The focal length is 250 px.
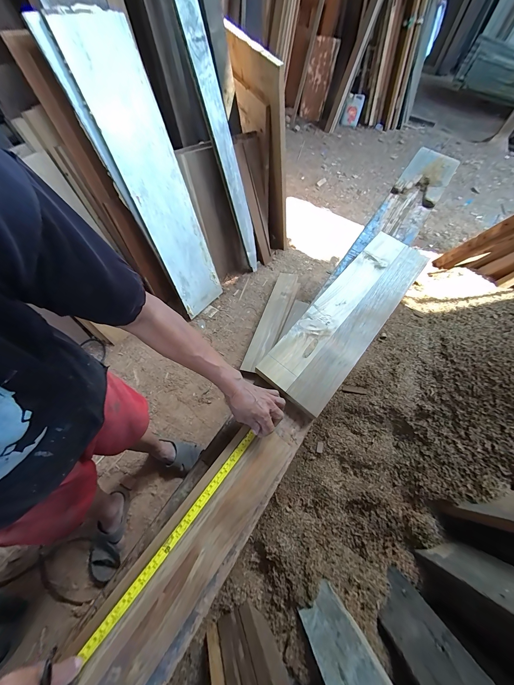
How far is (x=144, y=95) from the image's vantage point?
916mm

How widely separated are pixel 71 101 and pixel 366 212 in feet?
6.71

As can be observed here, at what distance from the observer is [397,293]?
0.75m

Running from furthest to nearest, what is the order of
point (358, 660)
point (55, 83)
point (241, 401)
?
point (55, 83) → point (358, 660) → point (241, 401)

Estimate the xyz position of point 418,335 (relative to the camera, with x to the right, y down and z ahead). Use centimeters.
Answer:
(68.6, -3.0, 105.9)

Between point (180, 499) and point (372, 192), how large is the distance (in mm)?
2605

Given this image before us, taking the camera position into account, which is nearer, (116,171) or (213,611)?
(213,611)

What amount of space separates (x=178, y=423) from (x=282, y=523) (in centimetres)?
62.9

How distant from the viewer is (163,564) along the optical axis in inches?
16.69

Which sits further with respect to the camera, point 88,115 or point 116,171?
point 116,171

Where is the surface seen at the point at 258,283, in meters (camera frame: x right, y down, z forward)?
(0.007, -0.396, 1.670)

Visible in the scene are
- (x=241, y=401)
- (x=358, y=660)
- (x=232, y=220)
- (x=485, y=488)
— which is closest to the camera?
(x=241, y=401)

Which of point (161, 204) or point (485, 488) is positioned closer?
point (485, 488)

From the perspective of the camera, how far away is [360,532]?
842 millimetres

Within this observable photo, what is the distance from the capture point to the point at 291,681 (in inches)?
24.62

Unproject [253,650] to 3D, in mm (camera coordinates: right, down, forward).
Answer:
(-8, 782, 632)

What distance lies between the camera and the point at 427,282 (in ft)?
4.80

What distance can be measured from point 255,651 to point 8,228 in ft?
3.24

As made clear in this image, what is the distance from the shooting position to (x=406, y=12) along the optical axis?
1.65m

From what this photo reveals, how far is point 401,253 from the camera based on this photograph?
2.734 ft

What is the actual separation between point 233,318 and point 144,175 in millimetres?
797

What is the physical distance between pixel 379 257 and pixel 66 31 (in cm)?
115.0

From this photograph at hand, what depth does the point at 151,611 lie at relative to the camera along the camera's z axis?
0.40 metres
